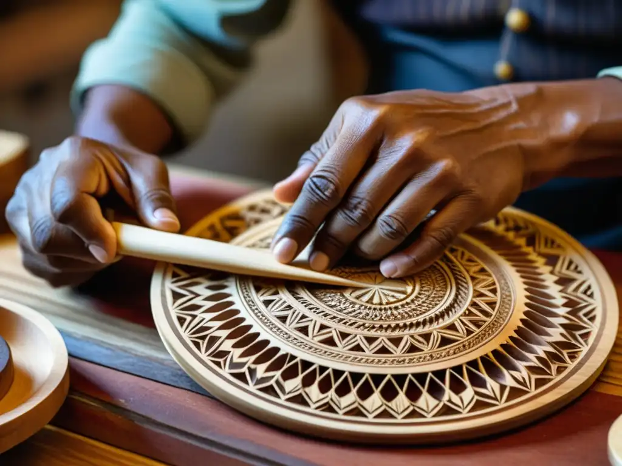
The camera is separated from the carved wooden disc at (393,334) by 0.60 meters.
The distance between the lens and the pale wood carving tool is 0.65 meters.
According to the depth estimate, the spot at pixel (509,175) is 0.69 meters from the camera.
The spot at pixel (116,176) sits 0.70 meters from the camera.
